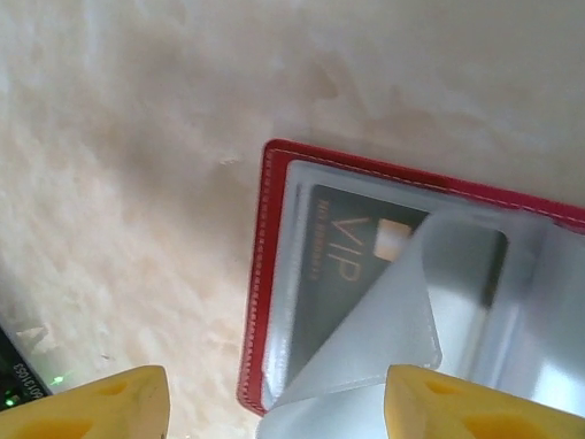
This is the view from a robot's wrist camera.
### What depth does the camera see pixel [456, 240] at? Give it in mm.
117 millimeters

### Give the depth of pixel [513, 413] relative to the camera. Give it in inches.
2.8 inches

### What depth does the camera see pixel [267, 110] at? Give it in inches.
5.9 inches

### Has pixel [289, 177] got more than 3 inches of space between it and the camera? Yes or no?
Yes

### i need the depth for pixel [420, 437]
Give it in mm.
73 millimeters

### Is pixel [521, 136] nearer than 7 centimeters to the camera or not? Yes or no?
No

